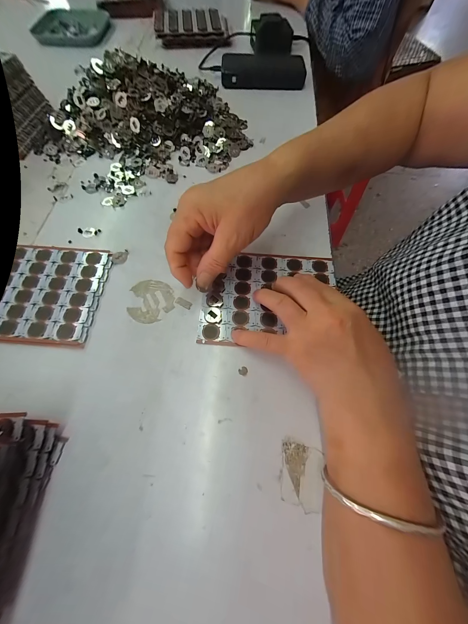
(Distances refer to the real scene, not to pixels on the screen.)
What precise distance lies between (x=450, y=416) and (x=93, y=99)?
0.549 meters

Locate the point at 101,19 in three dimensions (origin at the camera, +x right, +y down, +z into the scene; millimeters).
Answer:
(-296, -652, 492)

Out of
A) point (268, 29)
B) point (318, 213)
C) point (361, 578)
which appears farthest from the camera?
point (268, 29)

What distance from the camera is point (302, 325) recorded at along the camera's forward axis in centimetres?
18.9

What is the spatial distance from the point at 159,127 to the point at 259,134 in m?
0.155

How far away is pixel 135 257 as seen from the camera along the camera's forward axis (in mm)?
266

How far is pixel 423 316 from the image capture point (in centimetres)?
18.3

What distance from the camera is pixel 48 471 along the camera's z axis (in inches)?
6.97

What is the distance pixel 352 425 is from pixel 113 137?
465 millimetres

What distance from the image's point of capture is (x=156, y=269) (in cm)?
26.3

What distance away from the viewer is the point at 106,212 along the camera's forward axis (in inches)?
11.58

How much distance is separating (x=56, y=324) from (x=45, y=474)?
0.433 ft

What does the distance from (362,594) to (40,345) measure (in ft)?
1.019

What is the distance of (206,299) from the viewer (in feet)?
0.792

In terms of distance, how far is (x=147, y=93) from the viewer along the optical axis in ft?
1.090

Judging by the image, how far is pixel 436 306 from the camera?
17.6cm

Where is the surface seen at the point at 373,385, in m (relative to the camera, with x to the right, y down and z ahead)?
(0.102, 0.054, 0.161)

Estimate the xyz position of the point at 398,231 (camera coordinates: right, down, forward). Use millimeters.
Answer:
(917, -446, 1226)

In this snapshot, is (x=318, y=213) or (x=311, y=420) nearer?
(x=311, y=420)

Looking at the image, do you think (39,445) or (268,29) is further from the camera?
(268,29)

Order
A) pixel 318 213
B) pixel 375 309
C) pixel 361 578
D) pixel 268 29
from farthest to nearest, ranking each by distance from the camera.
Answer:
pixel 268 29 → pixel 318 213 → pixel 375 309 → pixel 361 578

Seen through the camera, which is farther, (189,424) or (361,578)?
(189,424)

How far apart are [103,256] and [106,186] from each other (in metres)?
0.126
